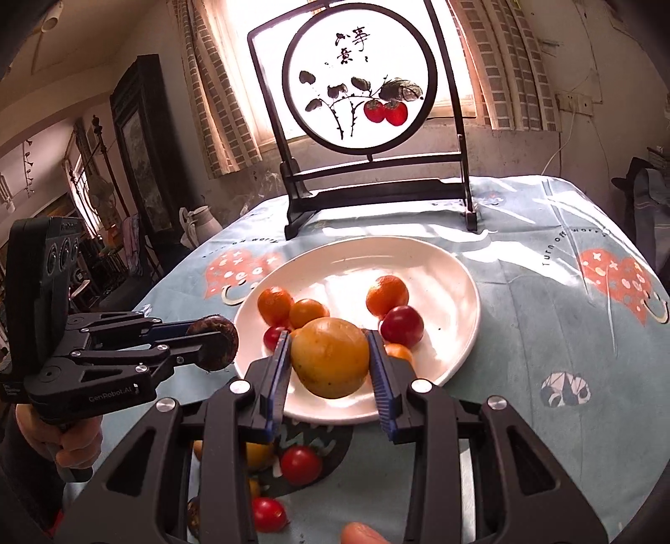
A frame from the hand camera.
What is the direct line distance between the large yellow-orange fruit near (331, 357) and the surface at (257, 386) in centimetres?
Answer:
3.1 cm
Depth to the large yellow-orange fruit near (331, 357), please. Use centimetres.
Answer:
9.8 cm
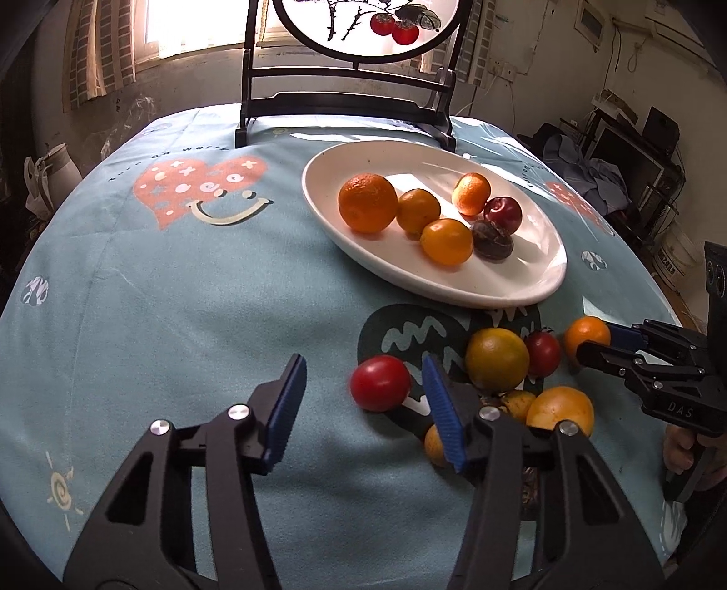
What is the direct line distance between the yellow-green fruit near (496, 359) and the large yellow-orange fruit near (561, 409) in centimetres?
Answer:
4.7 cm
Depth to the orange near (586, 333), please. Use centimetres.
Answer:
15.1 cm
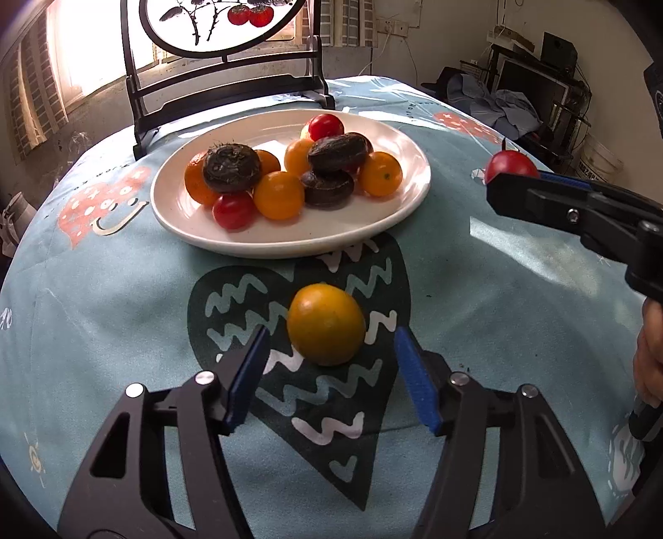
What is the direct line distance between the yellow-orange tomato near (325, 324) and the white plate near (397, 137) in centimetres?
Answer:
22.4 cm
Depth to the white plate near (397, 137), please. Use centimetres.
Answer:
24.6 cm
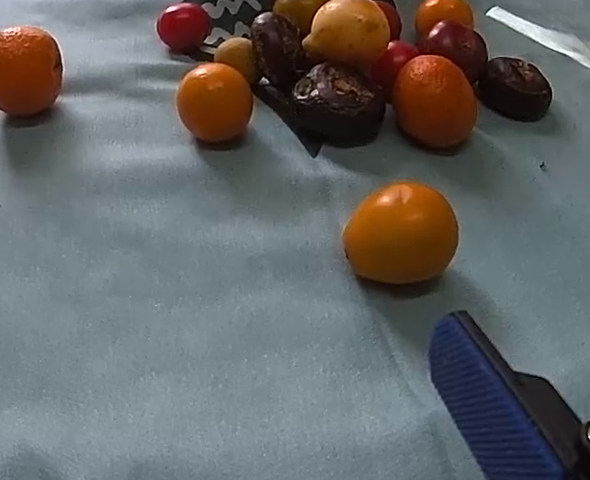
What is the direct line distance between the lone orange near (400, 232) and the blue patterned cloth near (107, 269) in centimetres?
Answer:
10.6 cm
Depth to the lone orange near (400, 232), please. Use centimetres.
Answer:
19.3 cm
